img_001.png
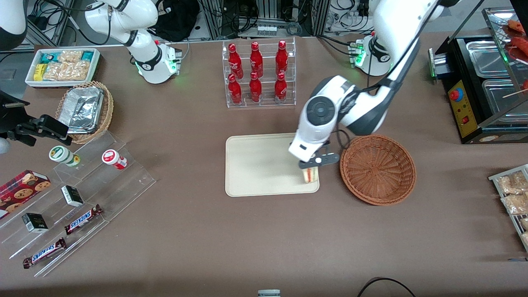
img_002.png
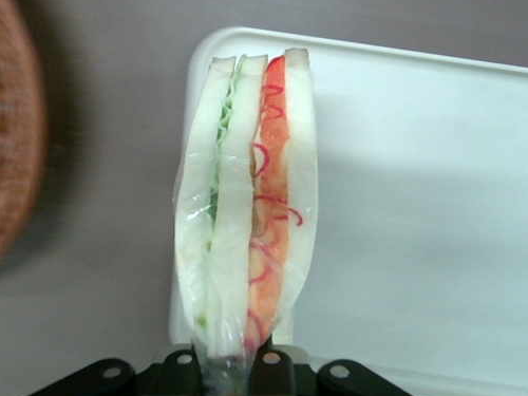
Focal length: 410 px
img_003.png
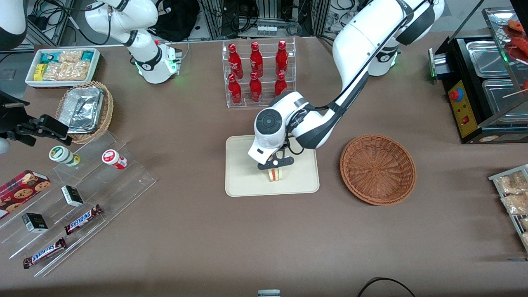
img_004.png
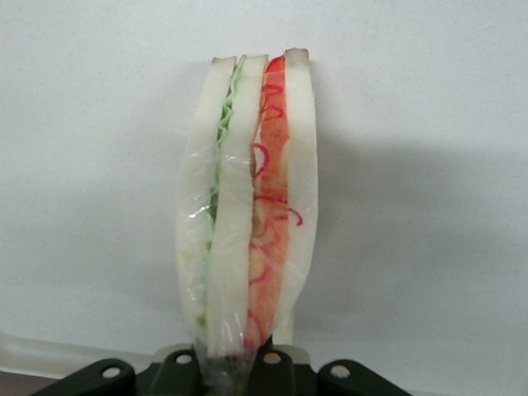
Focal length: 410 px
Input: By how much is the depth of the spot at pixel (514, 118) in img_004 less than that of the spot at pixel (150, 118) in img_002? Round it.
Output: 0.09 meters
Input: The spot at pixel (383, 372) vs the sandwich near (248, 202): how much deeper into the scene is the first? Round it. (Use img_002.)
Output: 0.20 meters
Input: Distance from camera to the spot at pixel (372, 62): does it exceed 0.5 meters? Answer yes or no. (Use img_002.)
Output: No
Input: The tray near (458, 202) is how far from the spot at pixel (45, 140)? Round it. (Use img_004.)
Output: 0.23 meters
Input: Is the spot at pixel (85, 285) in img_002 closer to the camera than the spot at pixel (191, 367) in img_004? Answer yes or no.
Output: No
